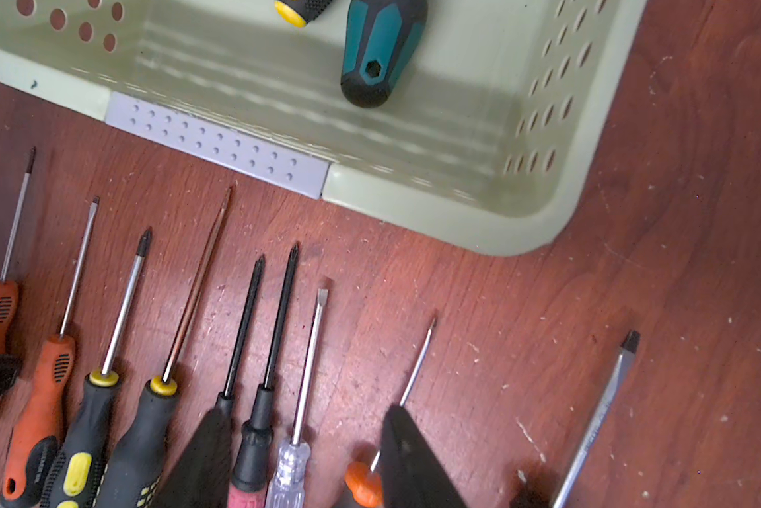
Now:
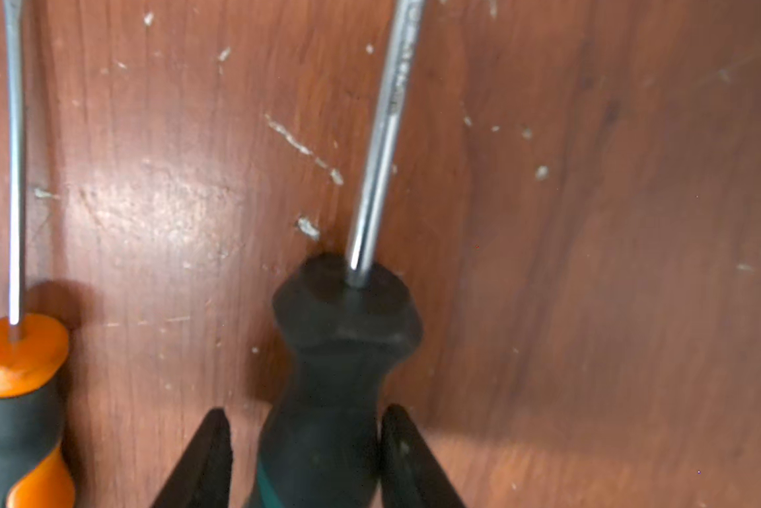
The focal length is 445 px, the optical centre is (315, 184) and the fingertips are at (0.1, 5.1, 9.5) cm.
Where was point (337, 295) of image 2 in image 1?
out of view
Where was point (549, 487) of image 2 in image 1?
out of view
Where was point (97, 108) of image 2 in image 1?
[439, 385]
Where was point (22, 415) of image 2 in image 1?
out of view
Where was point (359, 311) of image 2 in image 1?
out of view
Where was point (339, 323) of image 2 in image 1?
out of view
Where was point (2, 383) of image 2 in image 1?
[364, 498]
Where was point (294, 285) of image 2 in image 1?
[525, 505]
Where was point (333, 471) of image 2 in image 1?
out of view
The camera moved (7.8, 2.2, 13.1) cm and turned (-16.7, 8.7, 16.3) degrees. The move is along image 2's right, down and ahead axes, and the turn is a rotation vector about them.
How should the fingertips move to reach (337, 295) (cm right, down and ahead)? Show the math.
Same point in image 1: out of view, so can't triangulate
Estimated depth ≈ 8.3 cm
Right of the camera ≈ 0.4 cm
Down from the camera ≈ 1.9 cm
From the fingertips = (right, down, depth) - fingertips = (0.4, 1.9, 8.3) - (0.1, 5.1, 9.5) = (0.3, -3.2, -1.2) cm
Between the fingers? no
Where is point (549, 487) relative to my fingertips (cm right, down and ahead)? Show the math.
Same point in image 1: out of view, so can't triangulate
Estimated depth ≈ 10.7 cm
Right of the camera ≈ 5.6 cm
Down from the camera ≈ 6.8 cm
From the fingertips = (right, down, depth) - fingertips = (5.6, 6.8, 10.7) - (0.1, 5.1, 9.5) = (5.5, 1.7, 1.2) cm
Between the fingers? no
